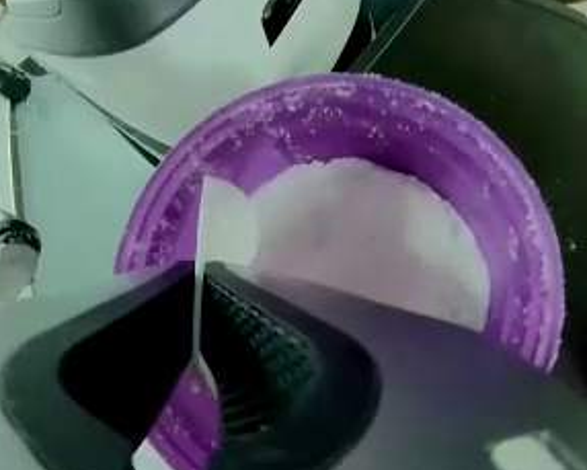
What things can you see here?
Purple container, pale powder, white scoop-like utensil, gripper fingers
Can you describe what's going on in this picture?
A gripper reaches over a round purple container that holds a pale, powdery substance, with more of it clinging to the inner walls and rim. A thin white utensil, which looks like a spoon or scoop, is held between the gripper's dark fingers. Around the container are a pale surface, a dark area on the right and some partly visible objects.
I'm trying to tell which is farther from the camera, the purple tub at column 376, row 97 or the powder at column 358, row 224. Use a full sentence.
Measured from the camera, the farther of the purple tub at column 376, row 97 and the powder at column 358, row 224 is the powder.
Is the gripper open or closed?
Closed on a thin utensil
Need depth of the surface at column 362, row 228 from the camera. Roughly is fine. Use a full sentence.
The surface at column 362, row 228 lies at roughly 0.19 meters from the camera.
